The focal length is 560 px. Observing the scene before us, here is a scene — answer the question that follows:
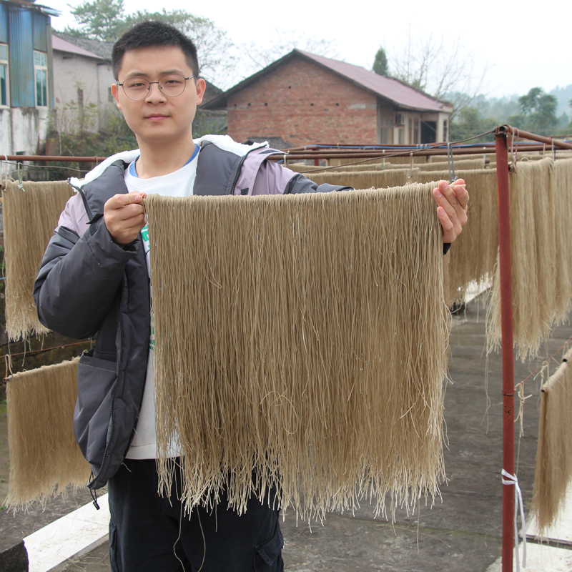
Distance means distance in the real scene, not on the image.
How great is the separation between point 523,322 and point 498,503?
1.13 m

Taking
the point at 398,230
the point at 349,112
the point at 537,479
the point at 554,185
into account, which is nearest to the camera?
the point at 398,230

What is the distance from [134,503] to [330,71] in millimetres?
21209

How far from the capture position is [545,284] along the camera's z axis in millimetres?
3465

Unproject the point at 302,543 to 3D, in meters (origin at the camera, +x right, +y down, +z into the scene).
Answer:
(0.09, 1.38, 3.01)

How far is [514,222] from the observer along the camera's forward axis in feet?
10.2

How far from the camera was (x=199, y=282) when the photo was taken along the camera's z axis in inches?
55.0

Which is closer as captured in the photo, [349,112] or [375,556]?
[375,556]

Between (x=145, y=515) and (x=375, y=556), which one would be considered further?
(x=375, y=556)

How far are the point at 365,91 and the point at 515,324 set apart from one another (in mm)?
19045

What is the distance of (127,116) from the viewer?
148 cm

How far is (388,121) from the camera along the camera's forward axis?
22297 mm

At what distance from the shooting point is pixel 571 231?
147 inches

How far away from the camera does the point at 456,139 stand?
30375mm

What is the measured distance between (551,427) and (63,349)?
4552 mm

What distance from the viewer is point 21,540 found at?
2.44 meters

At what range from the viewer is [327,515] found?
3.30 meters

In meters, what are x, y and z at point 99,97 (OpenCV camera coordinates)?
(-6.39, -6.46, 19.34)

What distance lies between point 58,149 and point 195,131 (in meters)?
7.18

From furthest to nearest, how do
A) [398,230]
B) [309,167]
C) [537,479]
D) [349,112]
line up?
[349,112], [309,167], [537,479], [398,230]

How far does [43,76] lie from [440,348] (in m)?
16.0

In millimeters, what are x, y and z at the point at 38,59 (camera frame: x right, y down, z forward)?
(-6398, -5844, 14570)

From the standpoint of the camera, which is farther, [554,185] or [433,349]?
[554,185]
